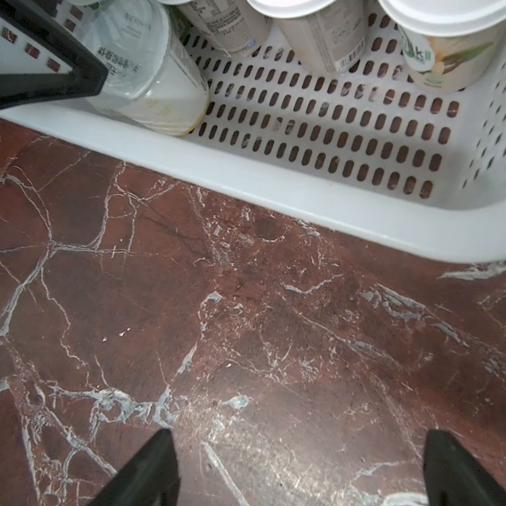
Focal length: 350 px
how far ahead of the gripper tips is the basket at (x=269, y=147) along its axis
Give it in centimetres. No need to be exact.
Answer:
Approx. 18 centimetres.
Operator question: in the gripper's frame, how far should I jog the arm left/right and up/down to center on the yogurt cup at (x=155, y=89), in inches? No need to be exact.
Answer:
Left: 3 inches; up: 3 inches.
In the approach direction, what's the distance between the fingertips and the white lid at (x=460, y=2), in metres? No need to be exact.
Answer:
Approx. 0.10 metres.
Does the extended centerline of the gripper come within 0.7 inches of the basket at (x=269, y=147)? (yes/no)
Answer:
No.
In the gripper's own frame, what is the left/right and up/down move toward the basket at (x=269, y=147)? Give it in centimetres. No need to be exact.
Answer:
Left: 2 centimetres; up: 4 centimetres.
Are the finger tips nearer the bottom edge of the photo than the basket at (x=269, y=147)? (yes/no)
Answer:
Yes.
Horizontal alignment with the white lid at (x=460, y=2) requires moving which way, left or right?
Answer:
Right.
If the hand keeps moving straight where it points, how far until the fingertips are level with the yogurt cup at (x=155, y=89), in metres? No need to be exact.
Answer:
Approx. 0.16 metres.
